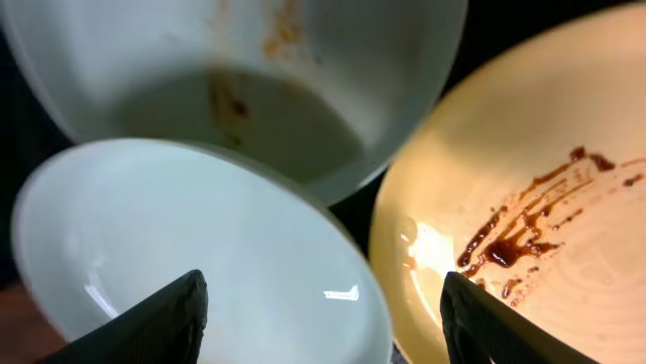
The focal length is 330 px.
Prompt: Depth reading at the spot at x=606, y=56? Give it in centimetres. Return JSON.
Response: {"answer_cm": 11.1}

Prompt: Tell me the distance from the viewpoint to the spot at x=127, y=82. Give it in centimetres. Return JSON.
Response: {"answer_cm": 15.7}

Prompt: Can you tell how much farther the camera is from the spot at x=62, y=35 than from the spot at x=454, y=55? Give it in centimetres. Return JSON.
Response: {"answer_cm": 3.2}

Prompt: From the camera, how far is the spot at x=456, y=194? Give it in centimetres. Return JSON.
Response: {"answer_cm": 14.1}

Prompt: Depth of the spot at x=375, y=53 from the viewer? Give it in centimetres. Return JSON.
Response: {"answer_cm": 13.2}

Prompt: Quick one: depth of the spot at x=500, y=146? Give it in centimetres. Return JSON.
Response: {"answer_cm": 13.0}

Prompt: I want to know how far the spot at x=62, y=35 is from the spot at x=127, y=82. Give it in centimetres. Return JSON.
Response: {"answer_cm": 3.6}

